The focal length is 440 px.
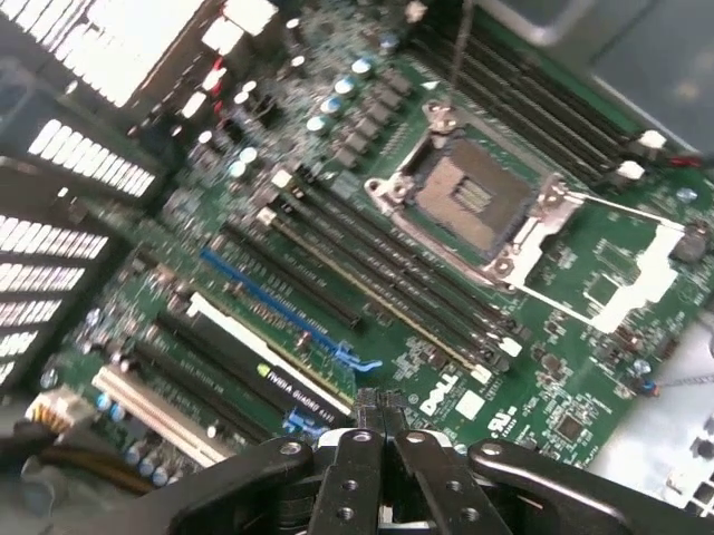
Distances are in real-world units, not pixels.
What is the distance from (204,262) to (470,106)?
16.8cm

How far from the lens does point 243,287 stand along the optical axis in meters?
0.224

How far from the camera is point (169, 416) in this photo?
0.230 meters

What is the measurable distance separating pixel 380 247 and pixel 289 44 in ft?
0.417

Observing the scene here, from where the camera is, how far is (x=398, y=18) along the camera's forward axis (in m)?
0.246

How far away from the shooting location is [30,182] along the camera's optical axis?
160 millimetres

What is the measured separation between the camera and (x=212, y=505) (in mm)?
81

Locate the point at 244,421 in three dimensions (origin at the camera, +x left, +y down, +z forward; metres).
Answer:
(0.060, 0.080, 0.237)

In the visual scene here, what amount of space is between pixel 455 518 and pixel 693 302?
24.9 cm

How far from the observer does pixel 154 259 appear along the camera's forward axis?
172 millimetres

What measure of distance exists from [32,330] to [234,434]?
0.117m

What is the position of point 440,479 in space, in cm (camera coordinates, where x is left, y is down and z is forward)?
(-1.7, 4.1, 8.7)

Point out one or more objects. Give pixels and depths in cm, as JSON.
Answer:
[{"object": "open CPU socket", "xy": [474, 200], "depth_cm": 24.4}, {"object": "green motherboard", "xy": [580, 268], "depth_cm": 24.6}, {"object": "gpu", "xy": [272, 378], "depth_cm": 17.4}]

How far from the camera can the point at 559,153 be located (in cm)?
24.5

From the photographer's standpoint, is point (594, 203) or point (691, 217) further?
point (691, 217)

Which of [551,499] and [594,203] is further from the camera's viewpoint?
[594,203]

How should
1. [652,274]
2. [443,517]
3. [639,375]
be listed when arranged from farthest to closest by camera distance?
1. [639,375]
2. [652,274]
3. [443,517]

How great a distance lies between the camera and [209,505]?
0.080 metres
